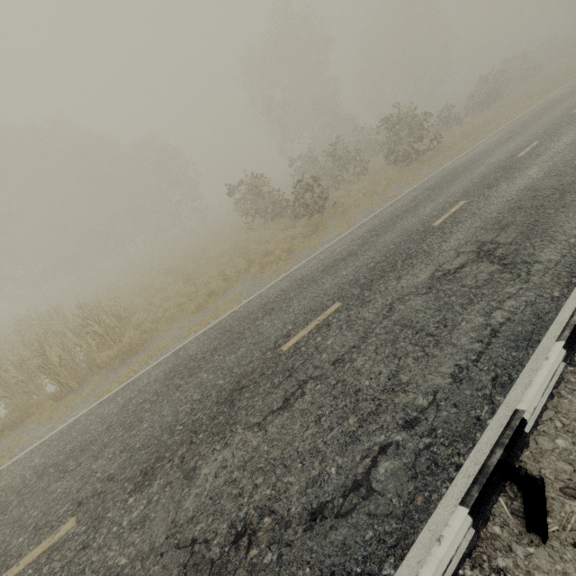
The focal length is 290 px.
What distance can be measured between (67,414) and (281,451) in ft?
23.4

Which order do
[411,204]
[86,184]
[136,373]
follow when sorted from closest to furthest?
[136,373] → [411,204] → [86,184]

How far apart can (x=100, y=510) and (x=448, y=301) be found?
257 inches

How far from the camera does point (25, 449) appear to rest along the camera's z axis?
7047 millimetres

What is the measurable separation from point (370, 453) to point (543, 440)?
181 centimetres

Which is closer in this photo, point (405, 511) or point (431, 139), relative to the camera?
point (405, 511)

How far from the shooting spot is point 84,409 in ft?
25.2

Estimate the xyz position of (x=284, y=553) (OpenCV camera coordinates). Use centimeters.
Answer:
(-3, 271, 294)

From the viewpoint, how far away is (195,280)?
14.0m

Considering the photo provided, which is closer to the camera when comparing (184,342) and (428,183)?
(184,342)

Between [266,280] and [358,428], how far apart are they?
7487mm

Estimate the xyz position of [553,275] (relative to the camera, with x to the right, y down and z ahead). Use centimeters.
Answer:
(449, -21, 488)

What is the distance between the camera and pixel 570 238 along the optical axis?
218 inches

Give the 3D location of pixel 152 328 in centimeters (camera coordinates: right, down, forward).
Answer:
(-513, 155, 1090)

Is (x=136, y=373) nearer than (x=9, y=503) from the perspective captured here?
No

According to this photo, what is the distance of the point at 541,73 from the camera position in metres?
34.4

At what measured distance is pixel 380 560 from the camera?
8.68 feet

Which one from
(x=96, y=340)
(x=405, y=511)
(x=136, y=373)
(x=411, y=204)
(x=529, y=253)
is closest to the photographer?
(x=405, y=511)

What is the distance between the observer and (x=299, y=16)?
30.4 m

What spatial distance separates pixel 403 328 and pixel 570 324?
2.25 metres

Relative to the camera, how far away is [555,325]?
406cm

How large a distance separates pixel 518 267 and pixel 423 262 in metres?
1.82

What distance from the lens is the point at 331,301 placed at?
22.5ft
